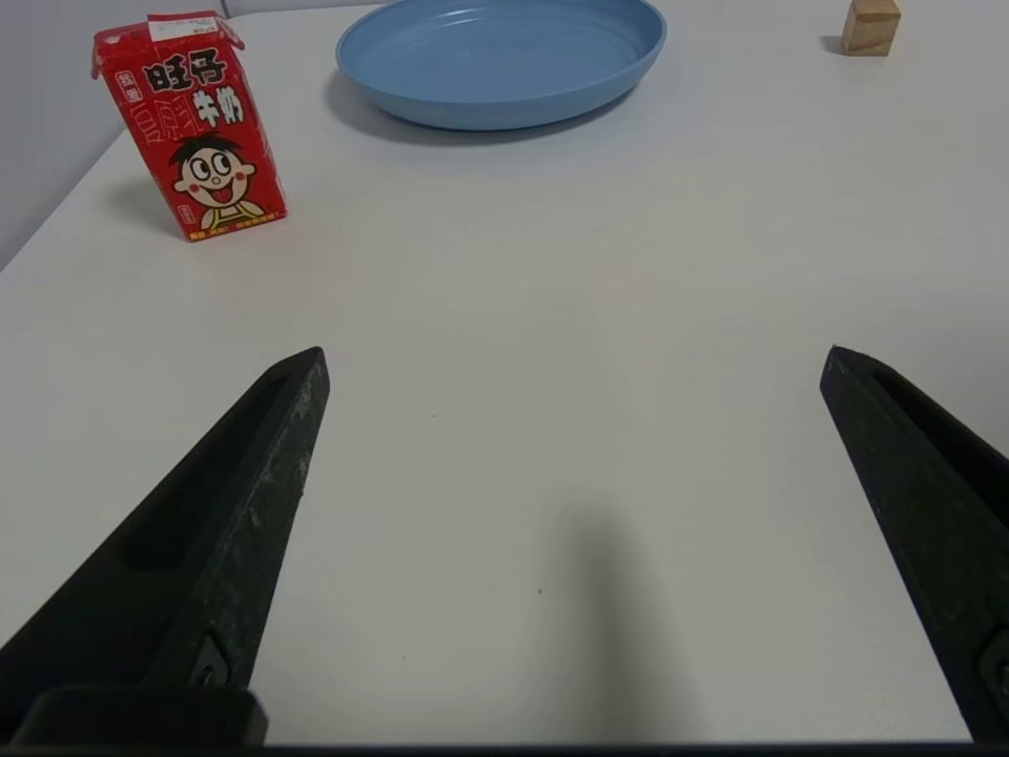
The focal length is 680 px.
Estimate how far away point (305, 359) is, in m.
0.12
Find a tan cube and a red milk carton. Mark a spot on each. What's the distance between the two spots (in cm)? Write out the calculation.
Tan cube: at (859, 38), depth ≈ 41.3 cm
Red milk carton: at (167, 64), depth ≈ 26.7 cm
Difference across the image ≈ 36.0 cm
Depth difference = 41.3 - 26.7 = 14.6 cm
Distance = sqrt(difference across the image^2 + depth difference^2) = sqrt(36.0^2 + 14.6^2) = 38.8 cm
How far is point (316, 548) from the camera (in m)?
0.20
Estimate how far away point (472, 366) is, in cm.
25.0
